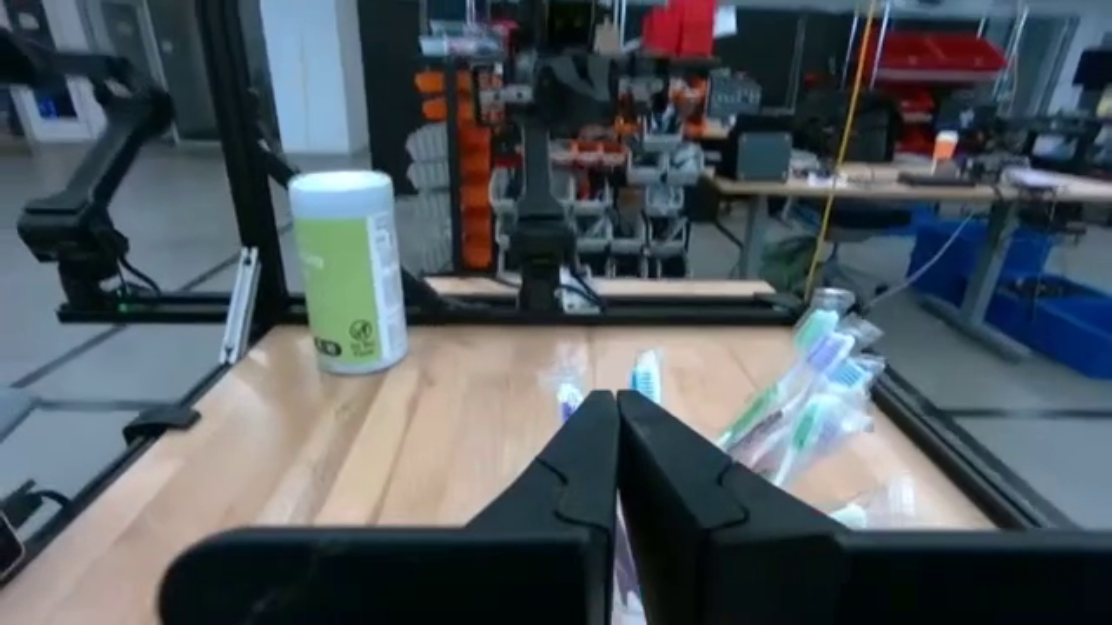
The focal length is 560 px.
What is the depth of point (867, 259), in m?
3.282
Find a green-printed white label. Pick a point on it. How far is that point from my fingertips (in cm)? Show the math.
Where the fingertips would meet: pixel (613, 410), depth ≈ 10.9 cm
Green-printed white label: pixel (334, 242), depth ≈ 56.3 cm
Ahead = object depth - fingertip depth = 56.3 - 10.9 = 45.4 cm
Right of the fingertips ≈ -23.5 cm
Down from the fingertips ≈ -9.2 cm
Straight-line distance = √(ahead² + right² + down²) = √(45.4² + (-23.5)² + (-9.2)²) = 51.9 cm
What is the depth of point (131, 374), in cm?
230.4
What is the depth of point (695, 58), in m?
2.107
